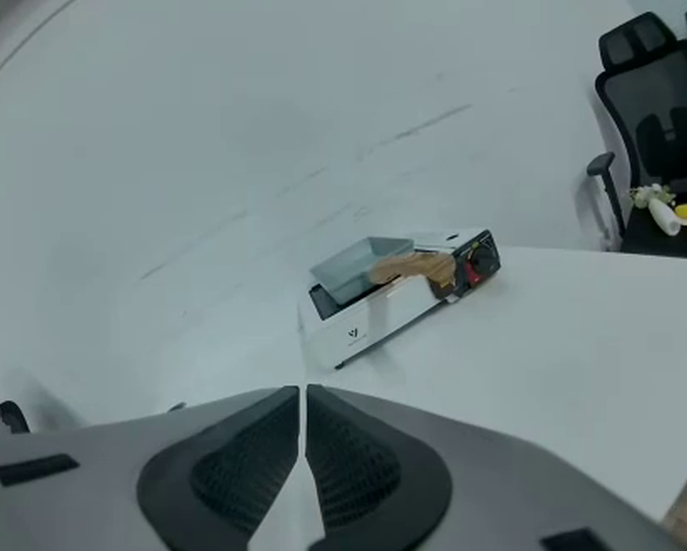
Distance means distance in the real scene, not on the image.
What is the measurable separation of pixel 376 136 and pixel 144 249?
650 millimetres

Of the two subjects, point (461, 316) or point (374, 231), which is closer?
point (461, 316)

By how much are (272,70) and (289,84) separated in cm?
5.8

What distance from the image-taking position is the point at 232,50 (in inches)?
18.26

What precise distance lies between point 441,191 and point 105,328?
39.12 inches

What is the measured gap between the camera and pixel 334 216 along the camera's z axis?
0.59 m

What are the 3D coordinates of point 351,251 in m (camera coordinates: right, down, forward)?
(0.019, -0.058, 0.601)

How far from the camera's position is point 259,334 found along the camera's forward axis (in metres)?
0.60

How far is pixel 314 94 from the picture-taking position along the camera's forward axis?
1.749ft

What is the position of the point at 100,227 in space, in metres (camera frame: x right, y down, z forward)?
(-0.617, -0.119, 0.461)

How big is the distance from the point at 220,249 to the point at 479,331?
0.54 m

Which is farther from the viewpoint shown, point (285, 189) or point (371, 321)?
point (285, 189)

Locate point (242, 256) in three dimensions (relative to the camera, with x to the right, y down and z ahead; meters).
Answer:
(-0.238, -0.045, 0.561)

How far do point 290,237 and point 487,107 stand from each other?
0.72 meters

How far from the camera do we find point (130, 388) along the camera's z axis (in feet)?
1.77

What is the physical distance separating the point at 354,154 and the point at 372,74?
0.24 m

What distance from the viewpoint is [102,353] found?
0.51 metres

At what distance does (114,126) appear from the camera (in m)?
0.42

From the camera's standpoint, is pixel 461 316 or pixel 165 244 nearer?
pixel 461 316

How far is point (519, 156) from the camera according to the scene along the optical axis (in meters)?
0.70

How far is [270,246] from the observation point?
57.3 centimetres
